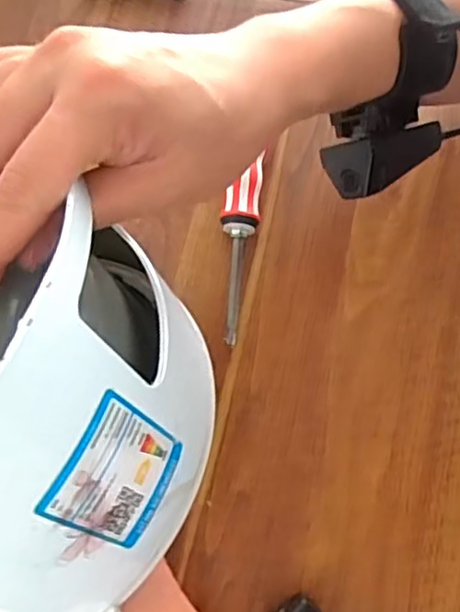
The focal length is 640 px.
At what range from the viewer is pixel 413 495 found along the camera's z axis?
0.354 m

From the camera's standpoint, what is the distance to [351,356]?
38.0 cm

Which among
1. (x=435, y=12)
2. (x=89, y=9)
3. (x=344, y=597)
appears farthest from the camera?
(x=89, y=9)

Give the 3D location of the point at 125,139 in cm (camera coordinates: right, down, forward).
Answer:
(-3.5, -5.7, 21.2)

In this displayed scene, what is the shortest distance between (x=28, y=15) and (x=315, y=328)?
353mm

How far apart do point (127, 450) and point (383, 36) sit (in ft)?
0.665

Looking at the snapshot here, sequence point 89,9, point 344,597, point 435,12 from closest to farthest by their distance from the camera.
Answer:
point 435,12 < point 344,597 < point 89,9

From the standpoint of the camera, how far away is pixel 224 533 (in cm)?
35.3

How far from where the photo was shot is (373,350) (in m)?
0.381

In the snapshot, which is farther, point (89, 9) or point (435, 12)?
point (89, 9)

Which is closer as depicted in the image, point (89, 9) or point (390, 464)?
point (390, 464)

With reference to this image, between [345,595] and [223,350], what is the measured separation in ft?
0.485

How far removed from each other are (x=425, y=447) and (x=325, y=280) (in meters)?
0.113

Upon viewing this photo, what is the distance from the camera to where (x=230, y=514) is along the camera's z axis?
1.172 feet

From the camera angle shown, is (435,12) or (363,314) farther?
(363,314)

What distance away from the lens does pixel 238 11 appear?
48.1 centimetres

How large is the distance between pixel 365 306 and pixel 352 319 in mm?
11

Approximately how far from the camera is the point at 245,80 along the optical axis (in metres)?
0.242

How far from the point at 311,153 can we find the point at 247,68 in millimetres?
163

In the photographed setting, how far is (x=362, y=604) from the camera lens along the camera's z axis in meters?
0.341

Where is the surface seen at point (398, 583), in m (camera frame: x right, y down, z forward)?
(0.089, 0.144, 0.342)

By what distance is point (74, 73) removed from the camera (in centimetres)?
20.3

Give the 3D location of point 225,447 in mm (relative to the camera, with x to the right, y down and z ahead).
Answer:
(-2, 80, 372)
